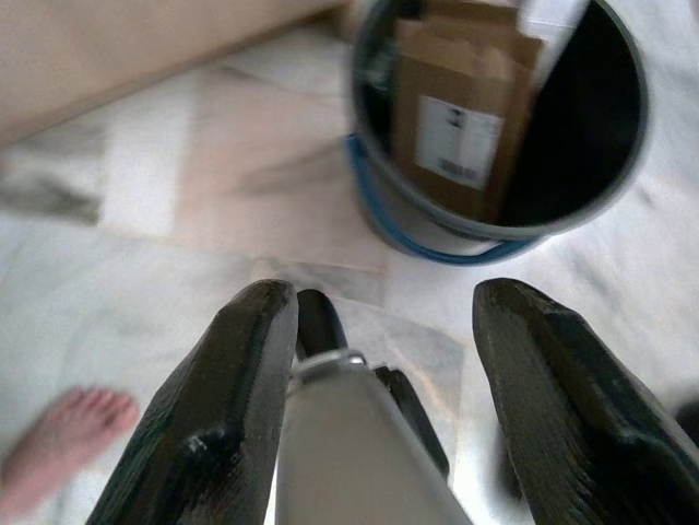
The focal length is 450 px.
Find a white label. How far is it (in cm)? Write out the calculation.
Location: (457, 137)
Edges: (417, 132), (494, 154)
Size in the image = sqrt((494 - 417)^2 + (154 - 132)^2) = 80 px
Actual size: about 9.4 cm
Distance = focal length * actual size / size in the image = 450 * 9.4 / 80 = 52.9 cm
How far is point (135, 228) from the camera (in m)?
0.63
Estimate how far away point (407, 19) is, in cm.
45.1
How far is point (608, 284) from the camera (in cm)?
66.9
